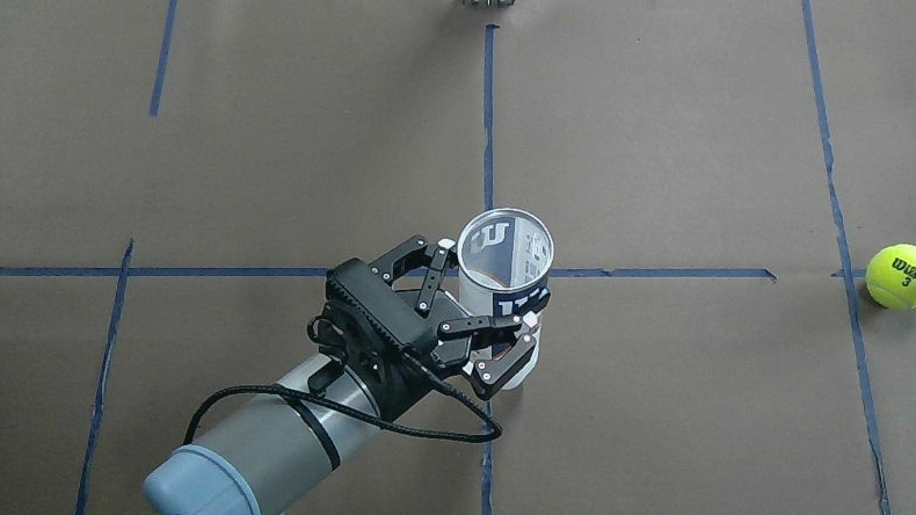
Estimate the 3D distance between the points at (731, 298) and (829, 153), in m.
0.23
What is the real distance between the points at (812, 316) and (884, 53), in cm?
38.4
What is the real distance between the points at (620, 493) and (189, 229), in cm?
55.6
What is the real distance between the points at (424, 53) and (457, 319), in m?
0.52
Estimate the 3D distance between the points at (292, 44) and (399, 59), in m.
0.14
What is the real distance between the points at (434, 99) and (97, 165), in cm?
39.8
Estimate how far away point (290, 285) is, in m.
0.89
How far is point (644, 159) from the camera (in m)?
0.95
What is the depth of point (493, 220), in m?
0.67
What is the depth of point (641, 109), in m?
0.98
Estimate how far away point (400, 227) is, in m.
0.92
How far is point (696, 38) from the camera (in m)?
1.02
